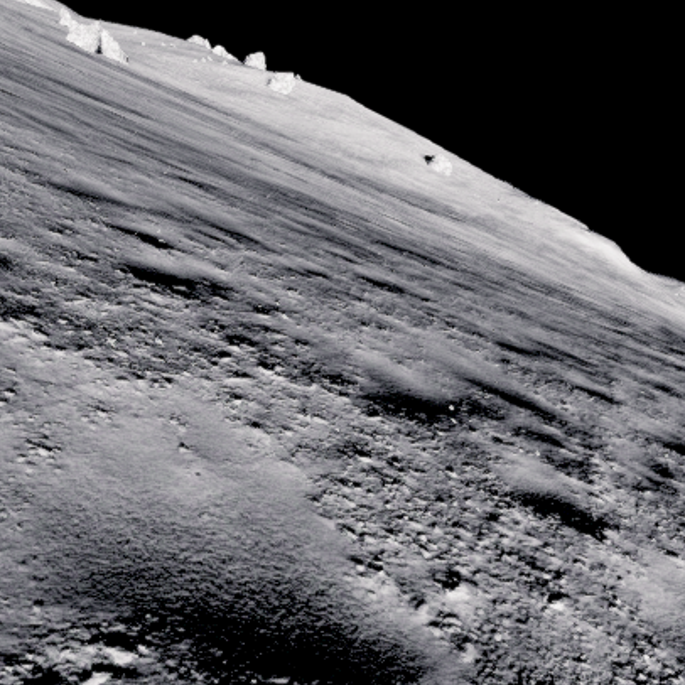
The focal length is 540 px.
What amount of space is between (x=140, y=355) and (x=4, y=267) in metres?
1.12

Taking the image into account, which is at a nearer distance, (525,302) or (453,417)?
(453,417)

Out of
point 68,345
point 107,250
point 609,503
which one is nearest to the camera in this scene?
point 68,345

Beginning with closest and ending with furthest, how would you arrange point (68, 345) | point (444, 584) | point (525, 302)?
point (444, 584), point (68, 345), point (525, 302)

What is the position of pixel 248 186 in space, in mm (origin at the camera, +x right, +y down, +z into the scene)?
(-2192, -3662, 12155)

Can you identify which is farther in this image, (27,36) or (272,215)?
(27,36)

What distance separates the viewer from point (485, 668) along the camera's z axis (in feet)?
6.77

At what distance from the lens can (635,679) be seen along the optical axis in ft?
7.87

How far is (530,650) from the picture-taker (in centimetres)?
226

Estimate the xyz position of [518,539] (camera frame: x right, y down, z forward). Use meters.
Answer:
(0.92, 1.01, 3.00)

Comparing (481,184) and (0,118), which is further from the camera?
(481,184)

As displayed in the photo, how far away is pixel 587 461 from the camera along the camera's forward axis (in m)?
4.62

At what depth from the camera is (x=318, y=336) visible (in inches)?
180

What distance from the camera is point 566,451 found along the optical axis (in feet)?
15.1

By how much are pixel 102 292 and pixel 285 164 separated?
22.8 meters

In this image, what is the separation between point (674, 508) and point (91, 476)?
4.34 meters

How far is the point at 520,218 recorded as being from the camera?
223 feet

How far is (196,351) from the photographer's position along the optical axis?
3.33 m

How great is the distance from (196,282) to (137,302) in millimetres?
935

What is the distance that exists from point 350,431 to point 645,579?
180cm

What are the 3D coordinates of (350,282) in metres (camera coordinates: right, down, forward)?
(0.09, -0.82, 7.11)

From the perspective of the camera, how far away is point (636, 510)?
410 cm

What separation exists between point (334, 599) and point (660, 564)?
7.98ft
